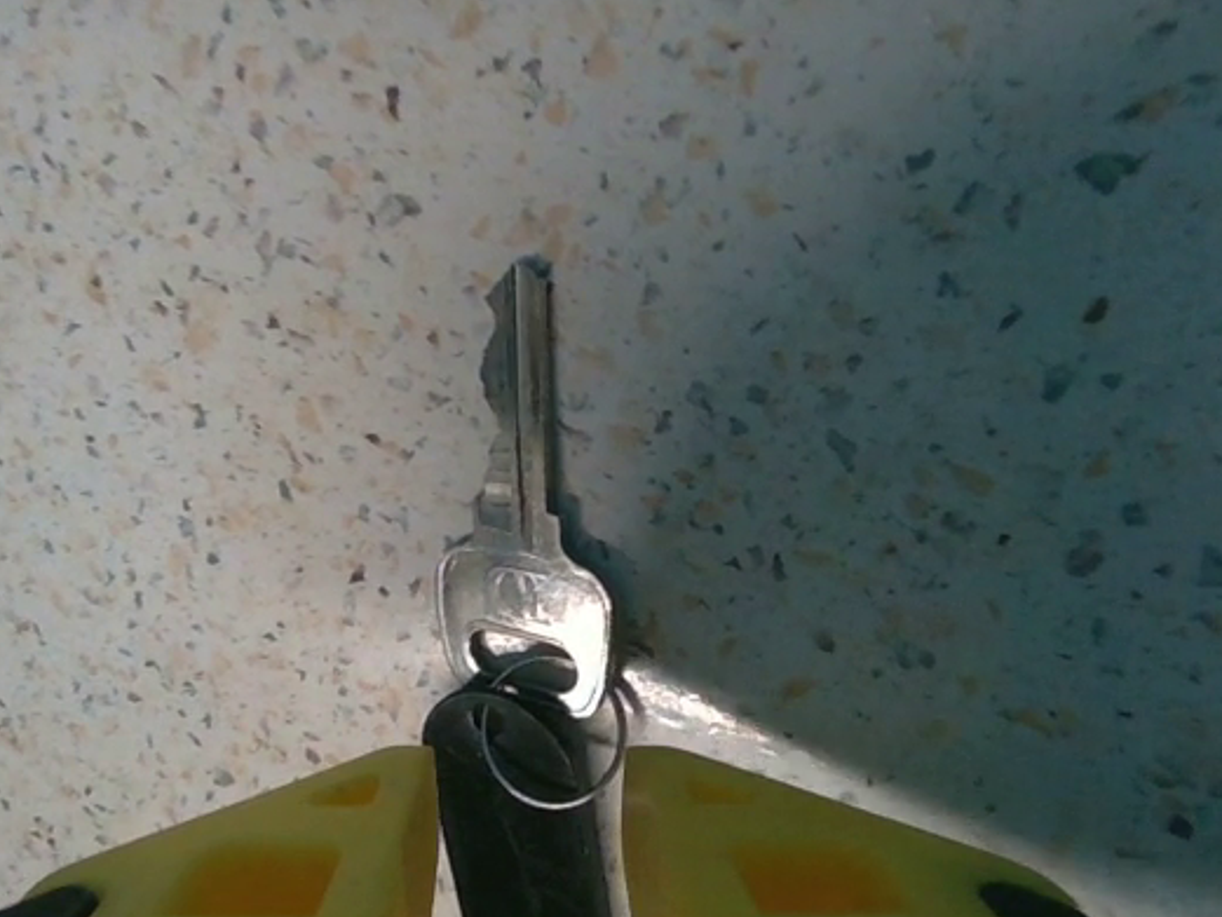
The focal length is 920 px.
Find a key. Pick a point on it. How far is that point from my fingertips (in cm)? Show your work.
Where the fingertips would meet: at (528, 791), depth ≈ 9.3 cm
Key: at (507, 582), depth ≈ 11.0 cm
Forward = object depth - fingertip depth = 11.0 - 9.3 = 1.7 cm
Right of the fingertips ≈ -0.2 cm
Down from the fingertips ≈ -1.9 cm
Straight-line distance = √(forward² + right² + down²) = √(1.7² + (-0.2)² + (-1.9)²) = 2.6 cm
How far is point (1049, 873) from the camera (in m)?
0.092
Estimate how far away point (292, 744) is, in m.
0.136
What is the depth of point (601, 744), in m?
0.111
